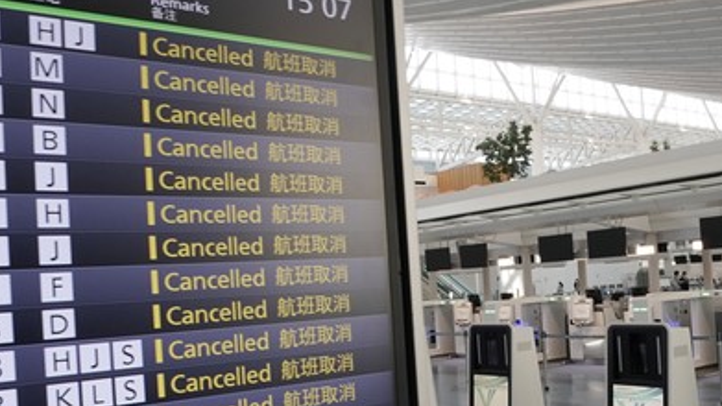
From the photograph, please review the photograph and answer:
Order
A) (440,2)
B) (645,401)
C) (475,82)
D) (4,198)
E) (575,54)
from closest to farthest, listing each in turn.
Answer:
(4,198) < (645,401) < (440,2) < (575,54) < (475,82)

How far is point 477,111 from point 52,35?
44575 mm

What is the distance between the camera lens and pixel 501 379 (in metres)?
5.89

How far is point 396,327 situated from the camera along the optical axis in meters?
1.32

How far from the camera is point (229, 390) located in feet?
3.89

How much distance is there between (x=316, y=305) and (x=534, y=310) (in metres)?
17.2

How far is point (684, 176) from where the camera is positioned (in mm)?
12529

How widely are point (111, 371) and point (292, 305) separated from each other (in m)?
0.26

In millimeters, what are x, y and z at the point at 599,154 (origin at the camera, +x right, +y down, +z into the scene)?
(16675, -3515, 55721)

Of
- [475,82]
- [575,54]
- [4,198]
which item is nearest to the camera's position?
[4,198]

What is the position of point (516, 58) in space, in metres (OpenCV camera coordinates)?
(5.97, -5.49, 31.20)

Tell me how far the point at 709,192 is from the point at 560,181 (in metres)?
2.76

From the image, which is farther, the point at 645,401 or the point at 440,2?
the point at 440,2

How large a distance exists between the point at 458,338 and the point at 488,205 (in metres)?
4.42

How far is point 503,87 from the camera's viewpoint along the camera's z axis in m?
43.3

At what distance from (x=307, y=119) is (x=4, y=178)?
42 centimetres

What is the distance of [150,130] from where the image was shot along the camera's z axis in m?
1.21

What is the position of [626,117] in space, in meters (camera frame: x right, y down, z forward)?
(16.20, -5.32, 48.42)

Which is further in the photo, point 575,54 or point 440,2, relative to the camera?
point 575,54

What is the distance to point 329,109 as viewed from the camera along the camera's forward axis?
133cm

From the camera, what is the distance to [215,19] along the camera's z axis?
4.13 ft

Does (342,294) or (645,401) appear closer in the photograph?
(342,294)

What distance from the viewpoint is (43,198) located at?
3.70ft
